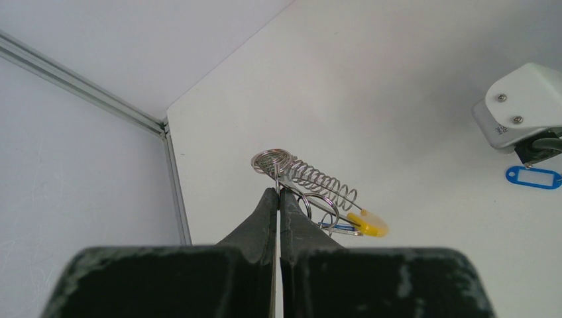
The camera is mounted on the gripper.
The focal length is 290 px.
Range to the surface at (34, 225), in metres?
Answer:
0.403 metres
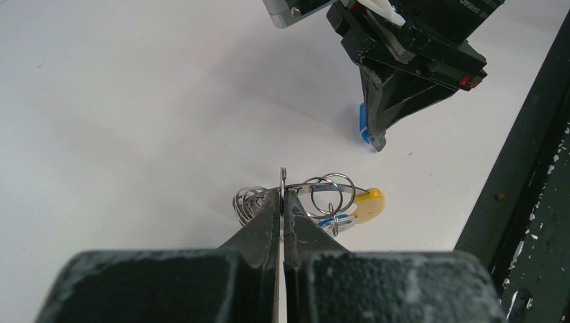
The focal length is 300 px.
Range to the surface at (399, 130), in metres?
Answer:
0.298 metres
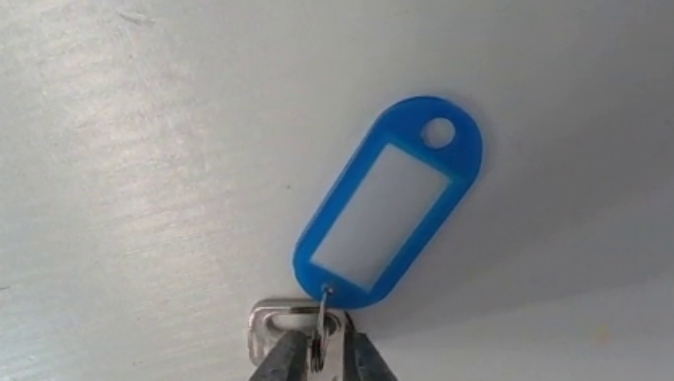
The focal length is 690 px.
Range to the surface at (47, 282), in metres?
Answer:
0.145 metres
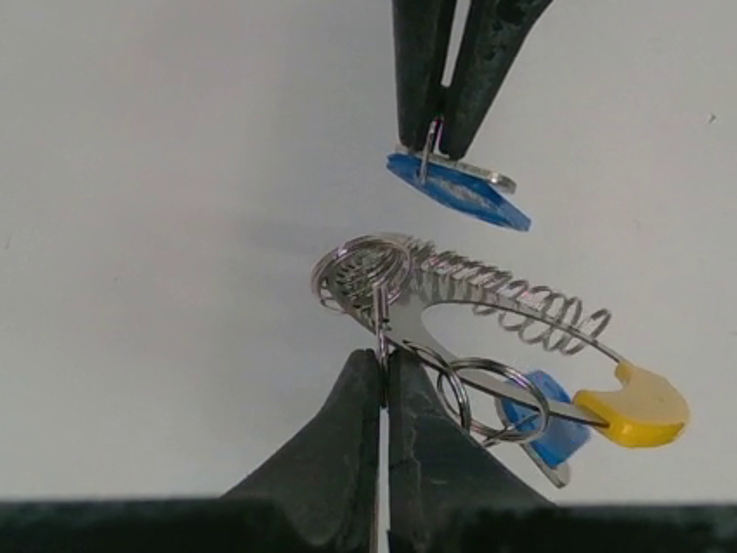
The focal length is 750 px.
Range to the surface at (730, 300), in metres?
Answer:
0.315 metres
